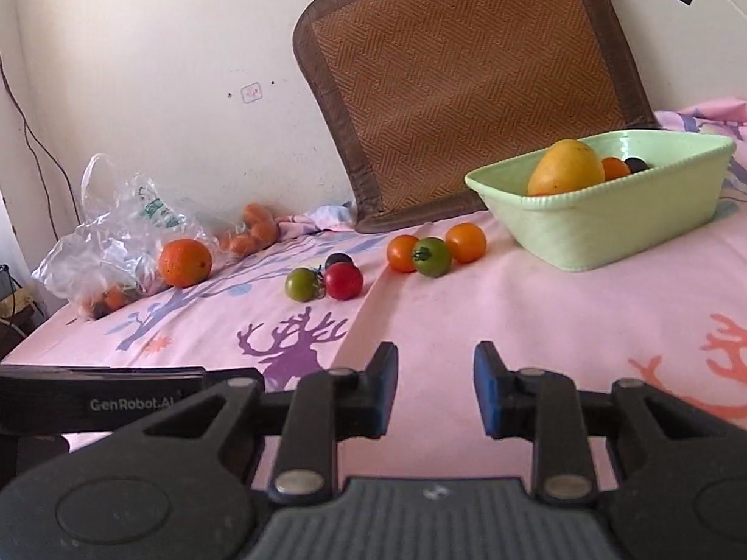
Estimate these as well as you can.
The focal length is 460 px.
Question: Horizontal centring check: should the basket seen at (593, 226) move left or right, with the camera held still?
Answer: left

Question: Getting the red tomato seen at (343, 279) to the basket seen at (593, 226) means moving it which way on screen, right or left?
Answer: right

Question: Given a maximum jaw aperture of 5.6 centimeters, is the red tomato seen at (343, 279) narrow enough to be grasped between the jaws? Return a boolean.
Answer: true

